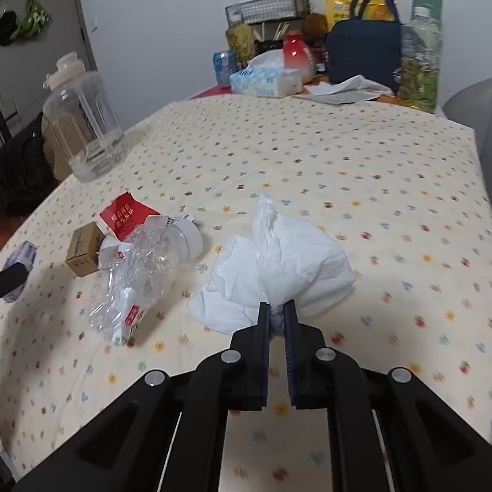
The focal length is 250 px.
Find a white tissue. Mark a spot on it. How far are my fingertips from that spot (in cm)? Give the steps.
Where the fingertips would meet: pixel (275, 312), depth ≈ 12.9 cm
White tissue: pixel (290, 259), depth ≈ 13.7 cm
Ahead = object depth - fingertip depth = 13.7 - 12.9 = 0.8 cm
Right of the fingertips ≈ 0.8 cm
Down from the fingertips ≈ -2.8 cm
Straight-line distance = sqrt(ahead^2 + right^2 + down^2) = sqrt(0.8^2 + 0.8^2 + (-2.8)^2) = 3.0 cm
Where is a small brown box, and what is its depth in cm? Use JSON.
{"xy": [82, 257], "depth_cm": 17.7}
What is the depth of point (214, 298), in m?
0.144
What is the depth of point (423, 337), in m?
0.129
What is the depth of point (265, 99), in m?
0.446
